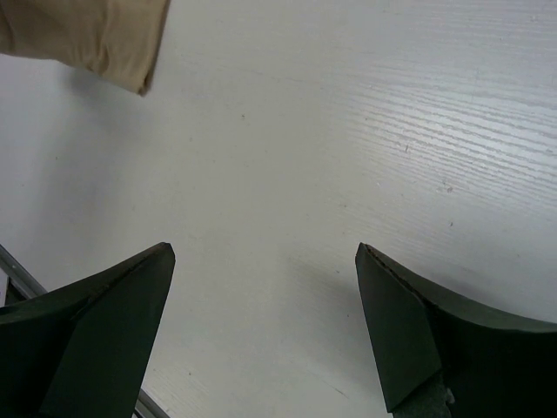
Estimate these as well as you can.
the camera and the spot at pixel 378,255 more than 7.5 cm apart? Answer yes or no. Yes
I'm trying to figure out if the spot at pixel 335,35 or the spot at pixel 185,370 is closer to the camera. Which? The spot at pixel 335,35
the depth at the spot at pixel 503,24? 20.7 cm
